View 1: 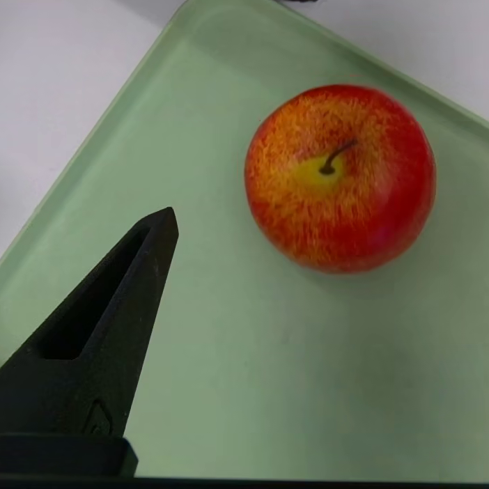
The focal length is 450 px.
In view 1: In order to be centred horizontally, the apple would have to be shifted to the left.
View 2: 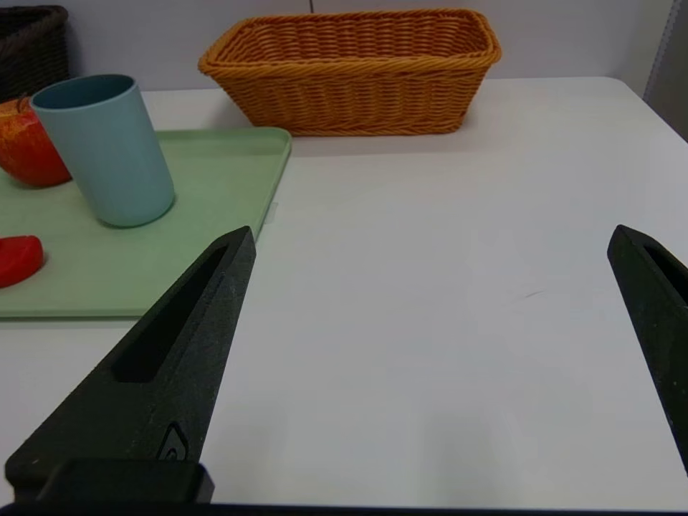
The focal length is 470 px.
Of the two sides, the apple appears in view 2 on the left.
